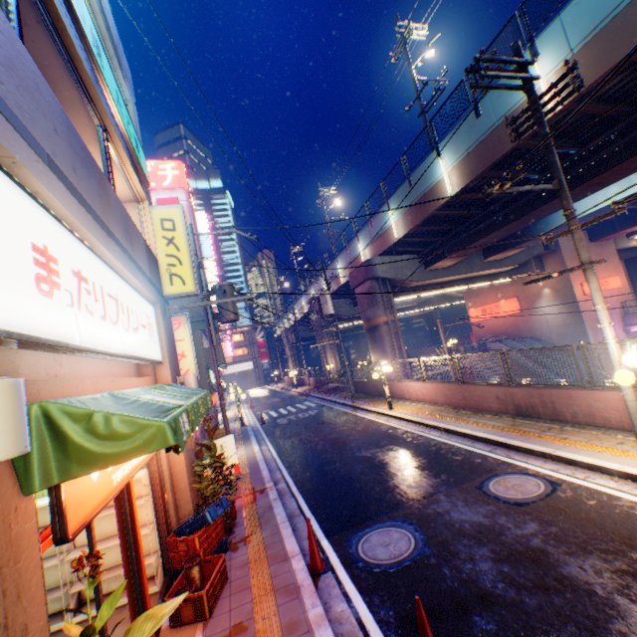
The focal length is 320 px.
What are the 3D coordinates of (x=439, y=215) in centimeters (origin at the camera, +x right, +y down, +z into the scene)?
(644, -549, 1697)

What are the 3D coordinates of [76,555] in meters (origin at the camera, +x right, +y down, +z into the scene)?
(-4.15, 4.07, 5.46)

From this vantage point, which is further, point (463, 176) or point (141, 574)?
point (463, 176)

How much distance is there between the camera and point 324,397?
1016 inches

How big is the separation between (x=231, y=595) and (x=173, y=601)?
3.28 m

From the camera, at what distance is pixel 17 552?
2.09 metres

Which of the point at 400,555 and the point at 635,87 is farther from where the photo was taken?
the point at 635,87

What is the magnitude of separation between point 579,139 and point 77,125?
638 inches

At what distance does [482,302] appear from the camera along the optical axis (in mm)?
35375

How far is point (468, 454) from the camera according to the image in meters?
9.09

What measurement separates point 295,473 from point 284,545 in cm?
453

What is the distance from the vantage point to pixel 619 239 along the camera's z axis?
2936 cm

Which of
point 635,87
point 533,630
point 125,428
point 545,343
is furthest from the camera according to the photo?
point 545,343

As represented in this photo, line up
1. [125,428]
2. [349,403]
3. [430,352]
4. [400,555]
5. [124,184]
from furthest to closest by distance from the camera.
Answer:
[430,352] > [349,403] > [124,184] > [400,555] > [125,428]

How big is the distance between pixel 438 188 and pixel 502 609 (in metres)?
15.7

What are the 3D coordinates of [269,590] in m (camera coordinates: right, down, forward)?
(-0.78, 4.30, 5.04)

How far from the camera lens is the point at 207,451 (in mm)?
8422

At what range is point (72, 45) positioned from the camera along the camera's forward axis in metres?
4.45

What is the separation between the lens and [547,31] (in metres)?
9.90

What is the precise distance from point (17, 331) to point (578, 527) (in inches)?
308

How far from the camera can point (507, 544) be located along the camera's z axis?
17.0ft

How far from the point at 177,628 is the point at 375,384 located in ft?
56.3

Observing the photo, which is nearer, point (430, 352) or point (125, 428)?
point (125, 428)
